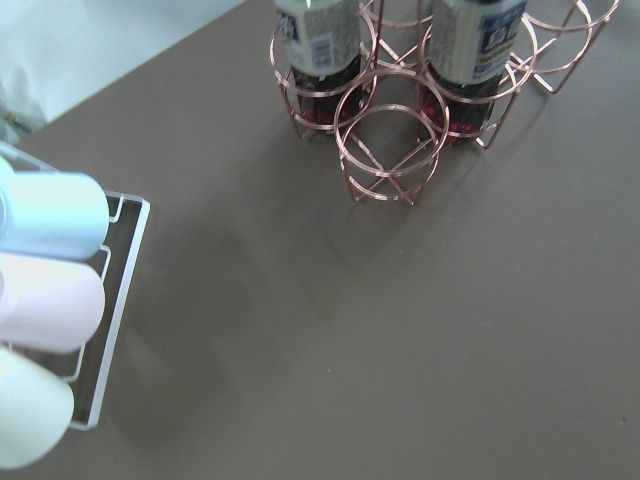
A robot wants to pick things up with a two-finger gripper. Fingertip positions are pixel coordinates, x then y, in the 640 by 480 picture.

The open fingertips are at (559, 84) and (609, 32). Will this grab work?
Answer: No

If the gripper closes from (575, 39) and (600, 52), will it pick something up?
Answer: Yes

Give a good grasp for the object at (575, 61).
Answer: [[574, 39], [600, 56]]

